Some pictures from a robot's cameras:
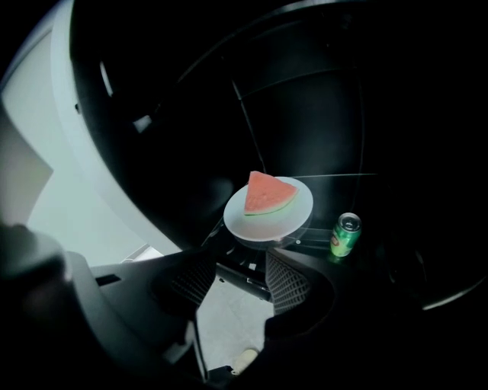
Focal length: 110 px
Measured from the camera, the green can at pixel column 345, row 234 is 18.6 cm away.
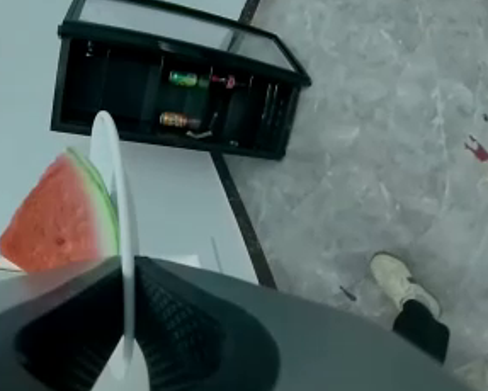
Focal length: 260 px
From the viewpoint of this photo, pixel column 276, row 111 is 119.3 cm away.
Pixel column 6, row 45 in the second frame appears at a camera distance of 84.7 cm.
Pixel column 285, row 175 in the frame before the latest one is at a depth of 34.4 cm.
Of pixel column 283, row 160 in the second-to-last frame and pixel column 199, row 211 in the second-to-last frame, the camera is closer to pixel column 199, row 211 in the second-to-last frame.
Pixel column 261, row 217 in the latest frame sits 140.4 cm from the camera.
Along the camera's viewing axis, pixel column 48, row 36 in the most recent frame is 95.3 cm out.
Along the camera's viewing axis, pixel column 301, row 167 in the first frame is 30.8 cm out.
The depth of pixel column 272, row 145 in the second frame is 124.0 cm.
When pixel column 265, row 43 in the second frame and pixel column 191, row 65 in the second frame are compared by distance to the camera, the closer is pixel column 191, row 65 in the second frame.
